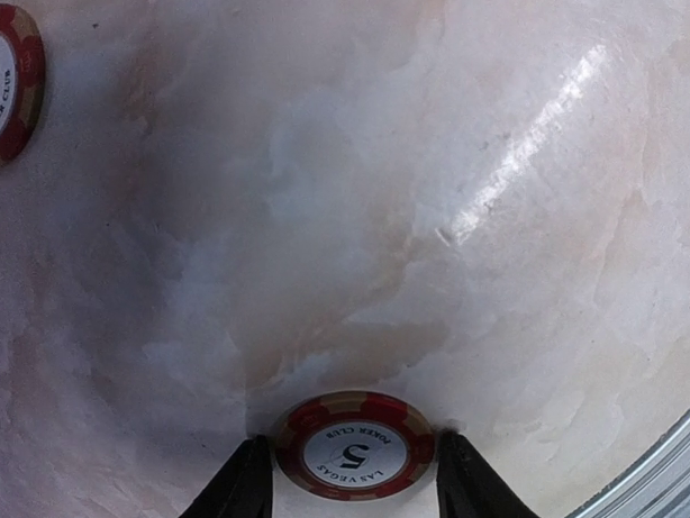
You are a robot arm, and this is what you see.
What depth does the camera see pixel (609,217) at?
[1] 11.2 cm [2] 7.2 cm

2

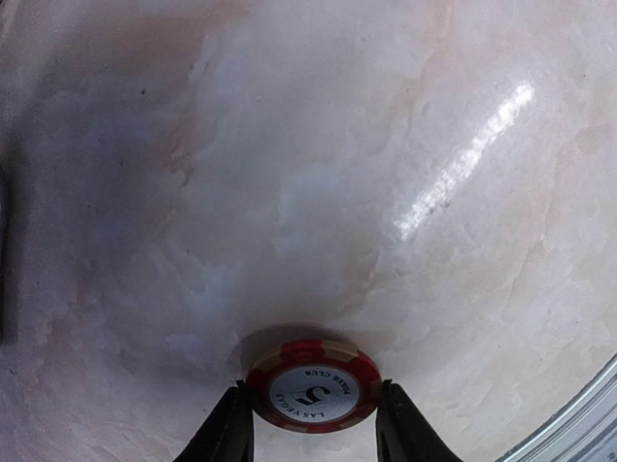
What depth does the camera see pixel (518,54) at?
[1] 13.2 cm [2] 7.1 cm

2

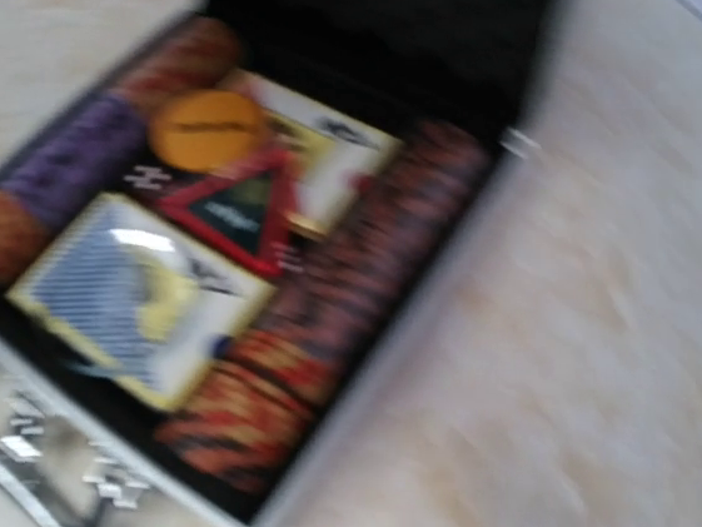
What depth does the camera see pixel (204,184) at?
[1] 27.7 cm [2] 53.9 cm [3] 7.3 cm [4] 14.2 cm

1

